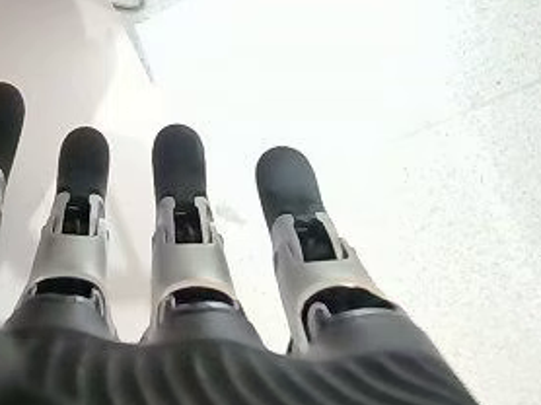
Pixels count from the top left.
Operator: Range to the point at x=158, y=12? Measure in centimeters. Just the number.
Robot: 56
Operator: Range to the point at x=469, y=384? Measure in centimeters. Just the number.
Robot: 69
Operator: Range to the point at x=320, y=100? Measure in centimeters. Just the number.
Robot: 60
Operator: Range to the point at x=337, y=104? Measure in centimeters. Just the number.
Robot: 60
Operator: Range to the point at x=306, y=45? Measure in centimeters. Just the number.
Robot: 58
Operator: Range to the point at x=181, y=88? Measure in centimeters. Just the number.
Robot: 58
Operator: Compute the depth of the point at x=263, y=123 in camera coordinates. Measure in centimeters. Just the number.
Robot: 60
